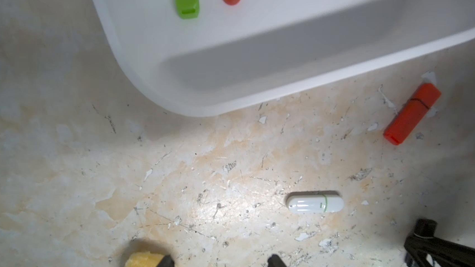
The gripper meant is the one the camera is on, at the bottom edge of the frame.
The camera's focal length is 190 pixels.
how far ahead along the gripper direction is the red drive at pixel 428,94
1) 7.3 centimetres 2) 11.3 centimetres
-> 2)
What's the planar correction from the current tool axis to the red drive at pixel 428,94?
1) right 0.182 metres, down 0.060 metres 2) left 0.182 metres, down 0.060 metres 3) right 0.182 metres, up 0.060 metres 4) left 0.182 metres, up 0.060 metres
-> 3)
